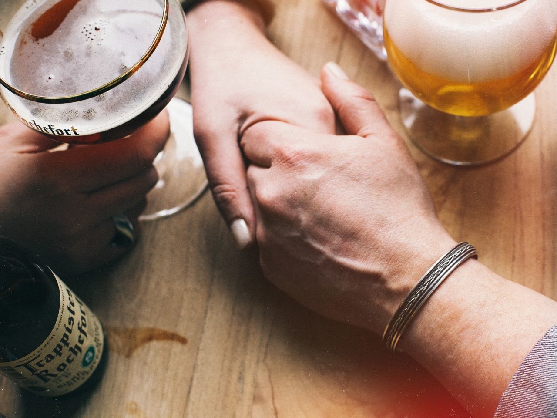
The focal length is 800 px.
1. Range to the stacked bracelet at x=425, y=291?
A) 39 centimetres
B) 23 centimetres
A
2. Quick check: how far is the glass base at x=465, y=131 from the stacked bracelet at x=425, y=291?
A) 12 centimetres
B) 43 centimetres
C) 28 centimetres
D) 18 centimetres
A
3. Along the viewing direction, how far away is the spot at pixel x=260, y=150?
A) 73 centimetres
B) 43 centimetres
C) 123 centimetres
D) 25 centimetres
B
